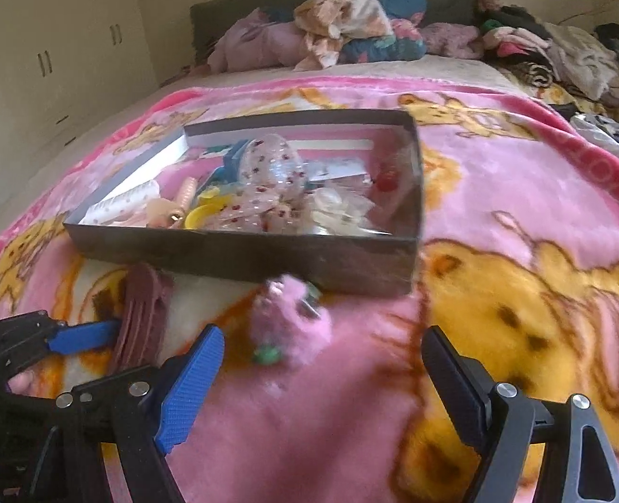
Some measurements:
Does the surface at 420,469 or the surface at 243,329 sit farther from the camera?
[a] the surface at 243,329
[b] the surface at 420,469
a
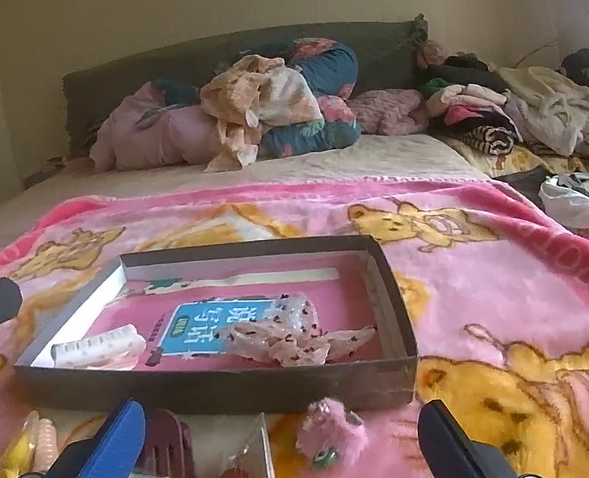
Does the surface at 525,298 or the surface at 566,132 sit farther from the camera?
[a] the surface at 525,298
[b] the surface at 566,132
b
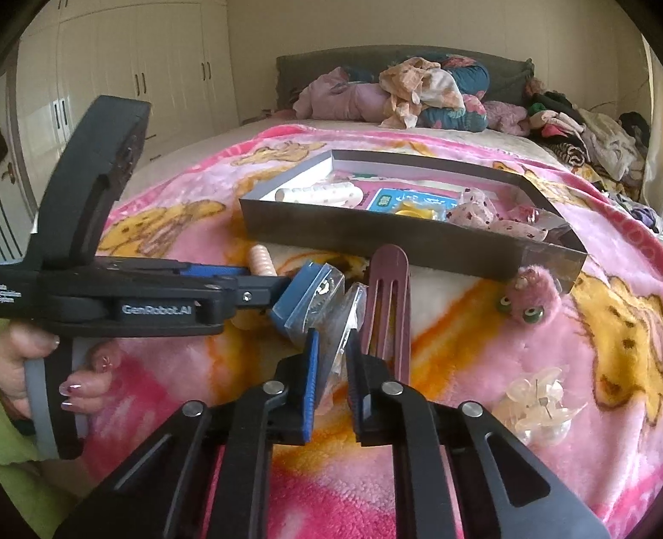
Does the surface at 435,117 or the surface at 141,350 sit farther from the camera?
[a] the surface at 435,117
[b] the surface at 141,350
a
